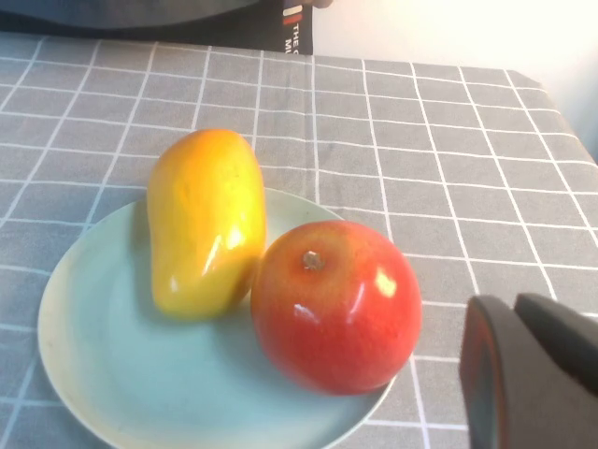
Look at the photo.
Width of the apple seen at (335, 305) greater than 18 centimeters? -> Nope.
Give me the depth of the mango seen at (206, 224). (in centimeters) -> 28.7 centimeters.
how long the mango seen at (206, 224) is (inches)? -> 4.2 inches.
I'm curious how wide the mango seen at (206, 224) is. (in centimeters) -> 6.3 centimeters.
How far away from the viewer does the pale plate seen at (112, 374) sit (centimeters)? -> 27.5 centimeters.
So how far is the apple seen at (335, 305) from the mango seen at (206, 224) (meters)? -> 0.086 meters.
